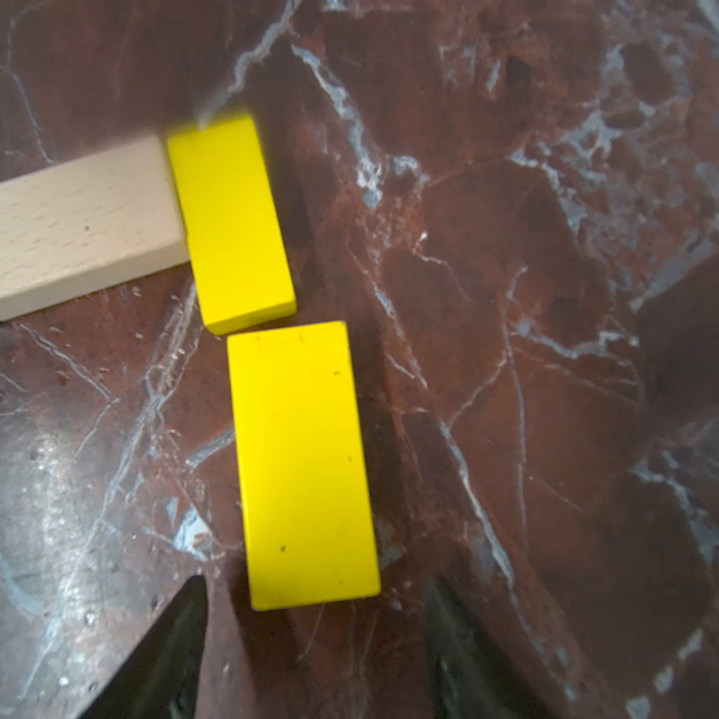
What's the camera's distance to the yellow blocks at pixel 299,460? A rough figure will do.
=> 10 centimetres
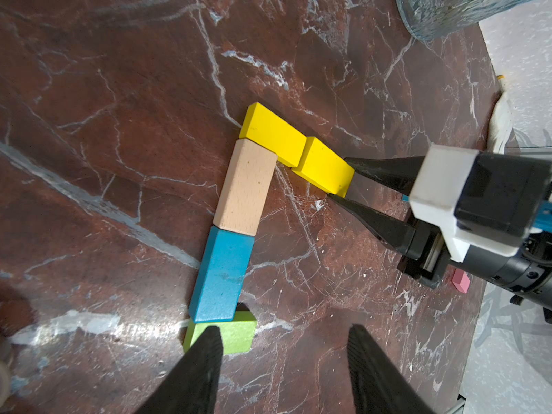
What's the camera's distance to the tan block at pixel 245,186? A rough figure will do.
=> 16 centimetres
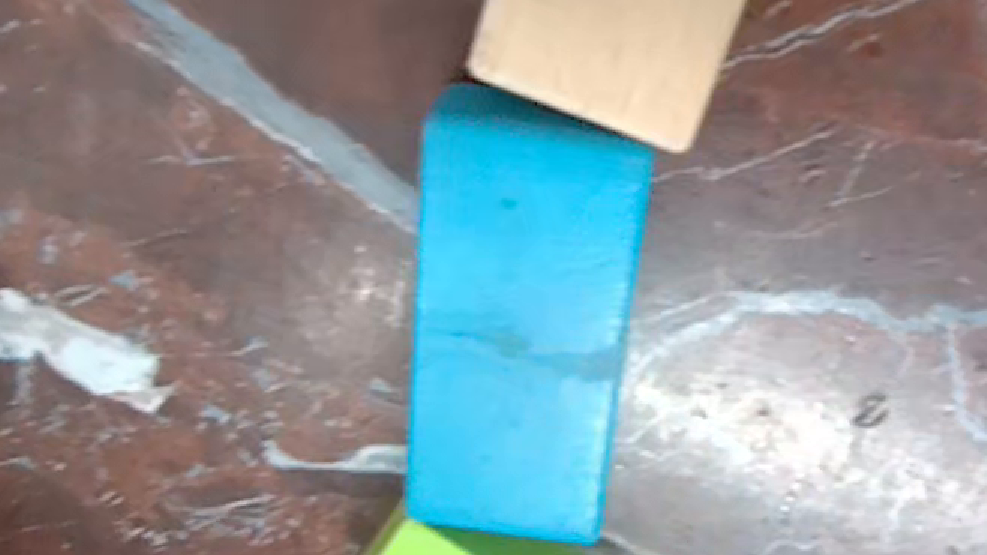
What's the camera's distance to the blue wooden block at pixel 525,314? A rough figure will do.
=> 14 centimetres
